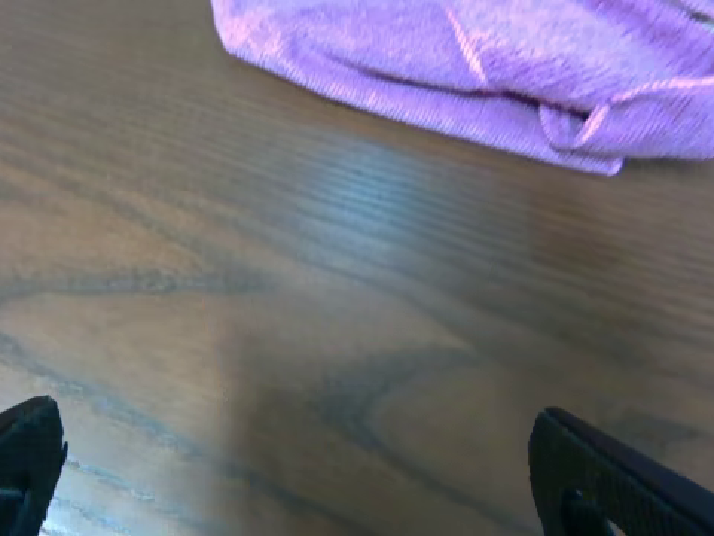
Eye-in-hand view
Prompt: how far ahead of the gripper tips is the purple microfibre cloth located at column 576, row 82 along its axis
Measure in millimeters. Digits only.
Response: 121

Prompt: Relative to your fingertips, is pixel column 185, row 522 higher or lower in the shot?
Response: lower

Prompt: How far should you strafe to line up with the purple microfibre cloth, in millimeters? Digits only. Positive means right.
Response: 106

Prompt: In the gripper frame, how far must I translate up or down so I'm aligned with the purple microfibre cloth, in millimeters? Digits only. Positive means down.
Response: -59

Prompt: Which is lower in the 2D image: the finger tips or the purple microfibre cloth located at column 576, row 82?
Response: the finger tips

